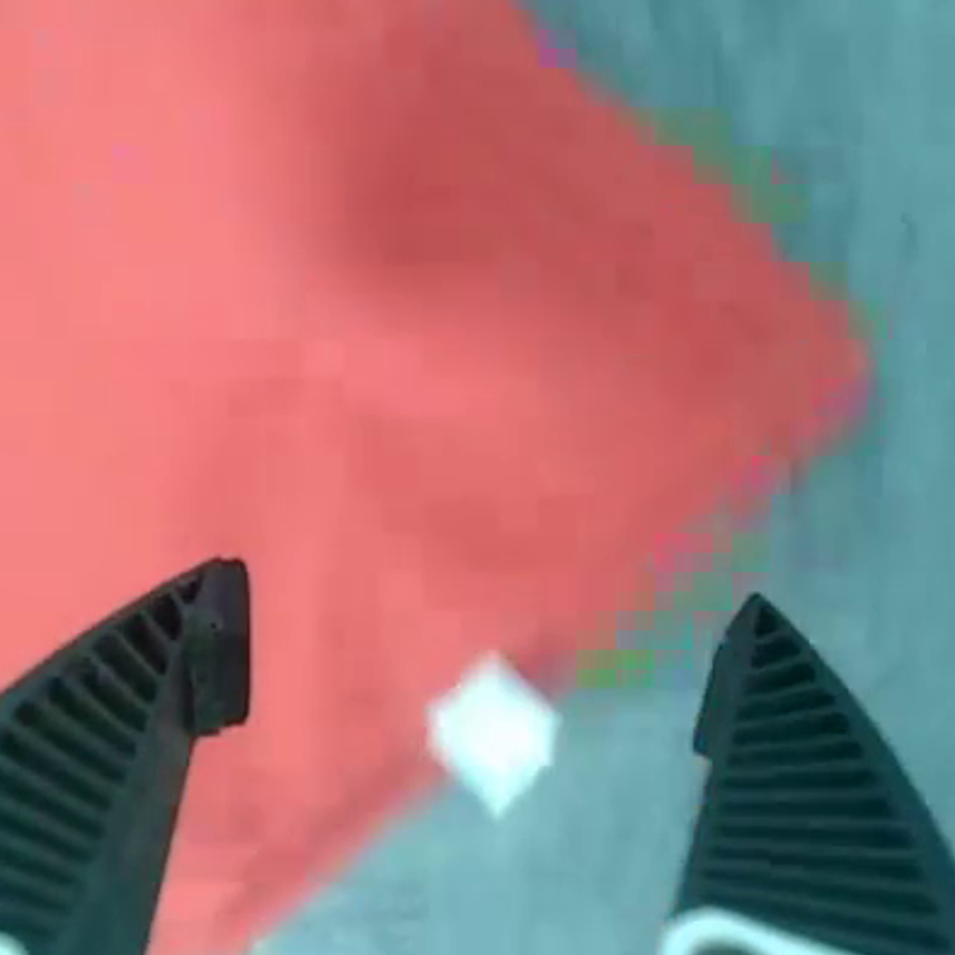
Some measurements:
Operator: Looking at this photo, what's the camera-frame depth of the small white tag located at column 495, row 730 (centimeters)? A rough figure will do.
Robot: 20 cm.
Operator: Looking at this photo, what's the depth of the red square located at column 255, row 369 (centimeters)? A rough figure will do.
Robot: 20 cm.
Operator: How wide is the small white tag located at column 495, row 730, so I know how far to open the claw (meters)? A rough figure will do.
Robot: 0.02 m.
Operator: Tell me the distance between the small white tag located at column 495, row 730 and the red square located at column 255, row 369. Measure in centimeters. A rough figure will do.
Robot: 8 cm.
